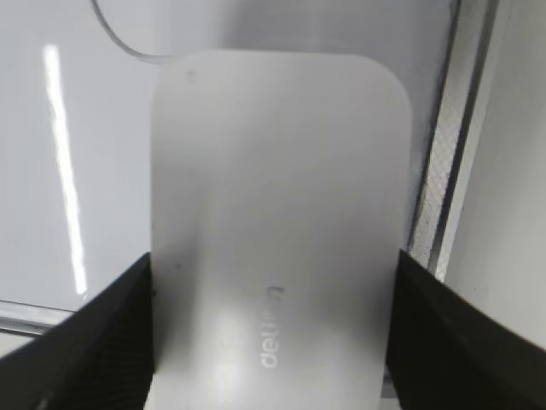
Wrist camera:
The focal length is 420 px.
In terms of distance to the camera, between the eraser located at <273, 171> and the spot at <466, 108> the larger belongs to the spot at <466, 108>.
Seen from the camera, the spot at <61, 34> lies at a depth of 0.184 m.
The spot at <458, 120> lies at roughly 0.172 m from the camera.
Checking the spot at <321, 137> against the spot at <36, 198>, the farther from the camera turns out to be the spot at <36, 198>.
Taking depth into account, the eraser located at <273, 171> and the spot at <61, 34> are 0.141 m apart.
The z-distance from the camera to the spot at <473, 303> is 0.211 m.
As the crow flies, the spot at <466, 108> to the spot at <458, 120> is 0.005 m.
